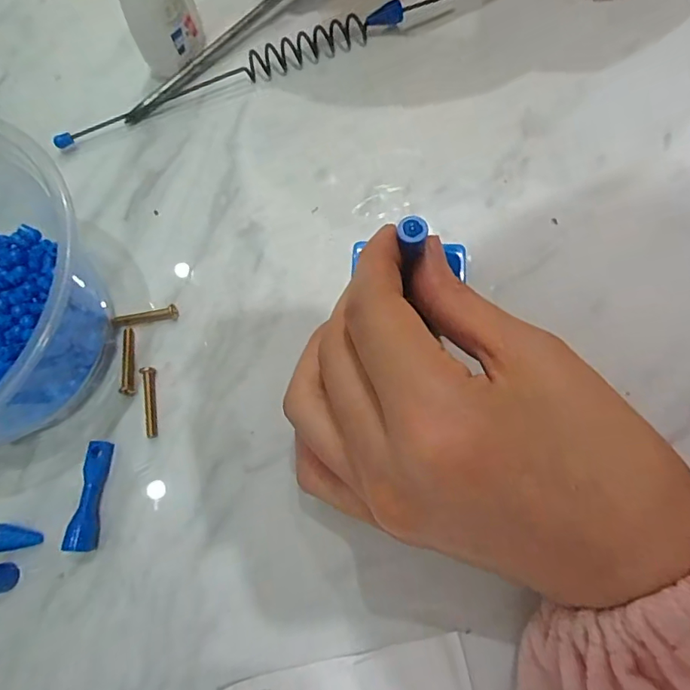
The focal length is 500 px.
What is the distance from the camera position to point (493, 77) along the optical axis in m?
0.23

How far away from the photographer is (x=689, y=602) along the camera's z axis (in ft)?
0.36

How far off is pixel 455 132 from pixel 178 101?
0.418 ft

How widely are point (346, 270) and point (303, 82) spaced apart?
0.10m

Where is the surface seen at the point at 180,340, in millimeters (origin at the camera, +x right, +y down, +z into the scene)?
(-65, -2, 198)

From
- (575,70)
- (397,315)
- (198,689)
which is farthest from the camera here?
(575,70)

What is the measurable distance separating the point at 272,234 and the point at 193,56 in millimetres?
99

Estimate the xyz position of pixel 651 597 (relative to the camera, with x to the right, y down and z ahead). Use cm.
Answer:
(7.0, 5.8, 11.5)

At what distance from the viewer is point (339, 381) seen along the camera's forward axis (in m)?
0.14

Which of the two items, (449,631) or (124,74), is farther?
(124,74)

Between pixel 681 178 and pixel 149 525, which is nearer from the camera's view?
pixel 149 525

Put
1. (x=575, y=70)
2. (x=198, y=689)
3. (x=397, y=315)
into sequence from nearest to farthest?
(x=397, y=315)
(x=198, y=689)
(x=575, y=70)

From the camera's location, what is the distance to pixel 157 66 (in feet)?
0.77

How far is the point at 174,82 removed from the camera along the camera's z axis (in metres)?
0.23

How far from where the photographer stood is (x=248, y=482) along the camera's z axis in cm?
18.1

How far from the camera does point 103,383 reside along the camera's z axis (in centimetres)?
19.5

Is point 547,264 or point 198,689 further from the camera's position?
point 547,264

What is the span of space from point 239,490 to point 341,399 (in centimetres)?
6.8

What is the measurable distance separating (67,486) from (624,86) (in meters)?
0.28

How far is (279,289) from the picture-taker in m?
0.20

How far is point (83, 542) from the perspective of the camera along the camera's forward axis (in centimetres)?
17.0

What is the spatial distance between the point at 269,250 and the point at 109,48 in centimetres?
14.0

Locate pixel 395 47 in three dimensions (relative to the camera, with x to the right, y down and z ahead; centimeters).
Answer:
(2.4, -14.0, 23.5)
